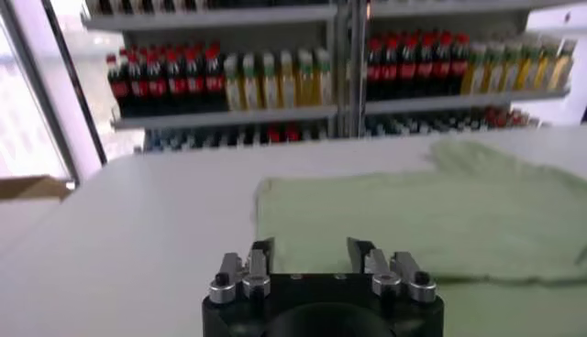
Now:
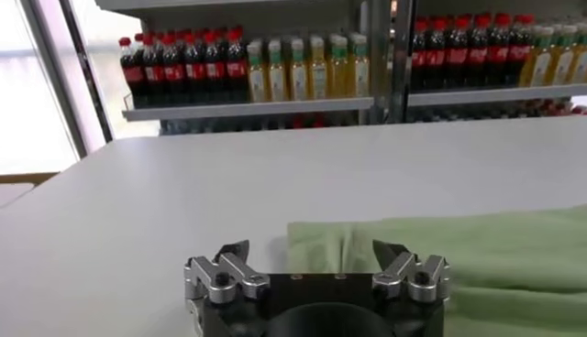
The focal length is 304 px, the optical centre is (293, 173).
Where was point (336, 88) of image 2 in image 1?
[304, 99]
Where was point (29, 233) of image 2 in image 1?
[68, 236]
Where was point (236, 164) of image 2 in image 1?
[215, 177]
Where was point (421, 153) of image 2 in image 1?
[355, 166]
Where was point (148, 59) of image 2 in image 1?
[133, 75]
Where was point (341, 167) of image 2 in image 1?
[294, 178]
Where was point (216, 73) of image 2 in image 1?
[196, 87]
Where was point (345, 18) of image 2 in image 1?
[312, 35]
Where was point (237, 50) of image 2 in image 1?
[214, 66]
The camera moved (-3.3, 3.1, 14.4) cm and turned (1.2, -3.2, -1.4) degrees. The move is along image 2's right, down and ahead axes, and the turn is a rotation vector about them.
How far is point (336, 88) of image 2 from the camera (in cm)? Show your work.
Same point in image 1: (304, 99)
Lens distortion: small
With the camera's turn undone = (304, 99) rotated by (-1.2, 3.2, 1.4) degrees = (323, 106)
Disparity in y = 106 - 88 = 18 px
Pixels from centre = 106 - 173 = -67 px
Depth = (focal length · move down - pixels from centre · move ahead) / disparity = (304 · 3.1 - (-67) · 14.4) / 18 = (942.4 - (-964.8)) / 18 = 1907.2 / 18 = 106.0 cm
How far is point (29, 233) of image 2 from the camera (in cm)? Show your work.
Same point in image 1: (68, 236)
Lens distortion: small
With the camera's turn undone = (68, 236) rotated by (-1.2, 3.2, 1.4) degrees = (91, 235)
Disparity in x = 91 - 29 = 62 px
Pixels from centre = 91 - 293 = -202 px
Depth = (focal length · move right - pixels from centre · move ahead) / disparity = (304 · (-3.3) - (-202) · 14.4) / 62 = (-1003.2 - (-2908.8)) / 62 = 1905.6 / 62 = 30.7 cm
